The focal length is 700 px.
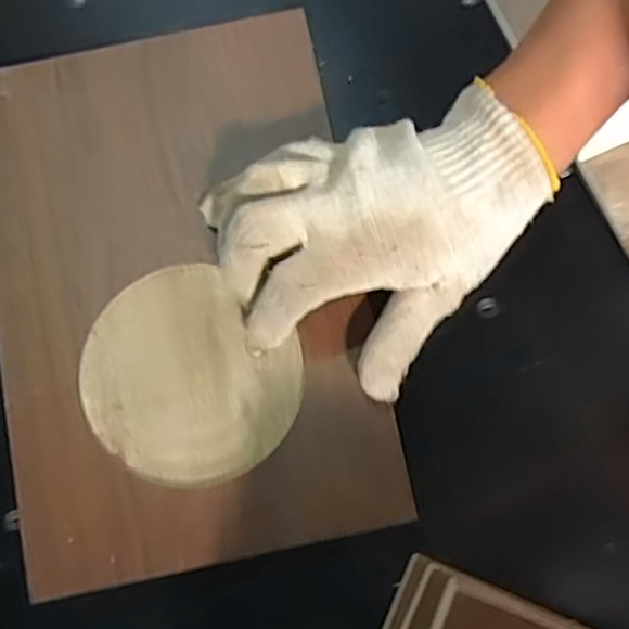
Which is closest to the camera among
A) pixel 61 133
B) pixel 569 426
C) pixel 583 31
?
pixel 583 31

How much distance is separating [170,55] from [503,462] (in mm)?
307

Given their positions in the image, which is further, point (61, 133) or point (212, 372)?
point (61, 133)

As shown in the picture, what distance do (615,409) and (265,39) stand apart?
29.4 cm

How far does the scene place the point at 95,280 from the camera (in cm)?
39.5

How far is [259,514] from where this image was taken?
1.155 feet

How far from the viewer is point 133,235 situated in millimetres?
402

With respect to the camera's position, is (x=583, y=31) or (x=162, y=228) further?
(x=162, y=228)

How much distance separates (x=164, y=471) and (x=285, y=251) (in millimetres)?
131

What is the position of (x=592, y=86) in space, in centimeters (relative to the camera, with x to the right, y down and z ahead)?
(13.7, -11.1, 35.1)

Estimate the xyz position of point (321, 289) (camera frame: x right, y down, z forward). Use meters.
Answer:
(0.004, -0.012, 0.338)

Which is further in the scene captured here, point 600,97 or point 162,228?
point 162,228

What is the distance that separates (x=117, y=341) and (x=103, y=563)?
0.12m

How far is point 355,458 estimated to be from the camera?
0.36 meters

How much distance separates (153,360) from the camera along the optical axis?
383 millimetres

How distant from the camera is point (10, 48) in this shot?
475mm

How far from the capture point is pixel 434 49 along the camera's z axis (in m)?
0.44

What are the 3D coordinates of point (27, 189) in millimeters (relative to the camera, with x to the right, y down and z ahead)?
(-160, -69, 413)

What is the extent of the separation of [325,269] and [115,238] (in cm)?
13.4

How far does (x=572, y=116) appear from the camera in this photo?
1.167ft

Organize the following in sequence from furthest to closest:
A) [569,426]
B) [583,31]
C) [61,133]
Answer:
[61,133]
[569,426]
[583,31]

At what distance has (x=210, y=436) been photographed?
370 mm

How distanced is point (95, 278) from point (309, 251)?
130 millimetres
